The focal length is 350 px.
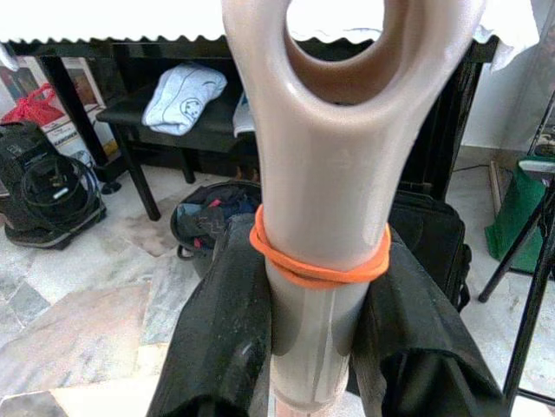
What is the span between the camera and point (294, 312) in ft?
0.22

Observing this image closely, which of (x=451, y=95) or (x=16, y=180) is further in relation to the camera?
(x=16, y=180)

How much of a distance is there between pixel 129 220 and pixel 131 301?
41.0 centimetres

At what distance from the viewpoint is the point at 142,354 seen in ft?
3.12

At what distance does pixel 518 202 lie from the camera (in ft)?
3.30

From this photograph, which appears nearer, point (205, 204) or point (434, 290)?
point (434, 290)

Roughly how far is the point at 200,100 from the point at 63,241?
77.5 centimetres

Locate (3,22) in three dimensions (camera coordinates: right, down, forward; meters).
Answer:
(-0.845, -0.559, 1.069)

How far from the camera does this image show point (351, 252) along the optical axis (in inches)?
2.28

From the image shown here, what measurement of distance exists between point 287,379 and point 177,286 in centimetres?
110.2

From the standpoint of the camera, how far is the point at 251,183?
1040mm

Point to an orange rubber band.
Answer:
(321, 271)

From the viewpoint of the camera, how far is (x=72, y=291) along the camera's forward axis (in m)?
1.14

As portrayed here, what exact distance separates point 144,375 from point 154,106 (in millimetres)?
711

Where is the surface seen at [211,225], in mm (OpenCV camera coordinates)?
(-181, 46, 902)

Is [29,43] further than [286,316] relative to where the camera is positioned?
Yes

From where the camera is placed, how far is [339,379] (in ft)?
0.30

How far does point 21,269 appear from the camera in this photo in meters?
1.24
